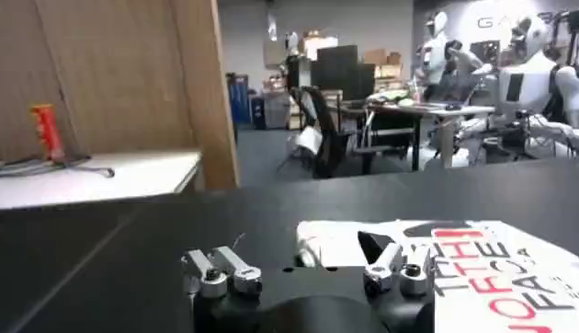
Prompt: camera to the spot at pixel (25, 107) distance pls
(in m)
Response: 1.30

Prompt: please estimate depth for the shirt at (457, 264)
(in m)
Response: 0.33

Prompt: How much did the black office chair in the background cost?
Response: The photo can't tell me that.

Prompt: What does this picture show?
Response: A dark tabletop with white printed fabric on it and metal gripper parts in front, in a workshop-like office with white humanoid robots, desks and a black chair behind.

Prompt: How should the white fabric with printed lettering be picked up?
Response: Gently pinch a raised fold and lift.

